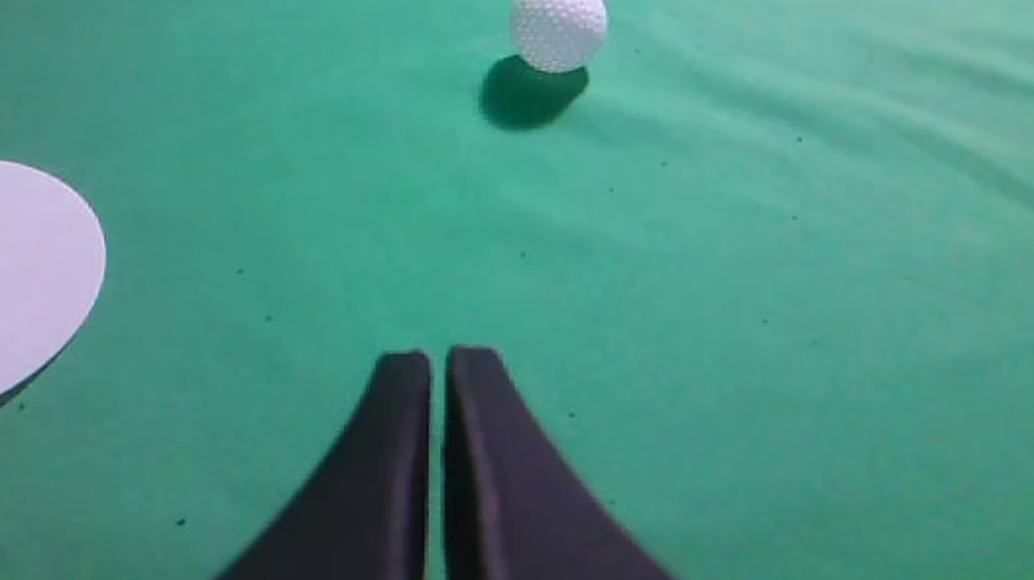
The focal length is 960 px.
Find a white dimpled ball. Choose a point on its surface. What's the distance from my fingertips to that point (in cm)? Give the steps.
Where the fingertips would meet: pixel (442, 424), depth ≈ 12.0 cm
White dimpled ball: pixel (557, 10), depth ≈ 37.8 cm
Forward = object depth − fingertip depth = 37.8 − 12.0 = 25.8 cm
Right of the fingertips ≈ 5.0 cm
Down from the fingertips ≈ -9.4 cm
Total distance = √(forward² + right² + down²) = √(25.8² + 5.0² + (-9.4)²) = 27.9 cm
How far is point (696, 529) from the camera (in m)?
0.266
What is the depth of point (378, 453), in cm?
9.0
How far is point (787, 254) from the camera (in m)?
0.331
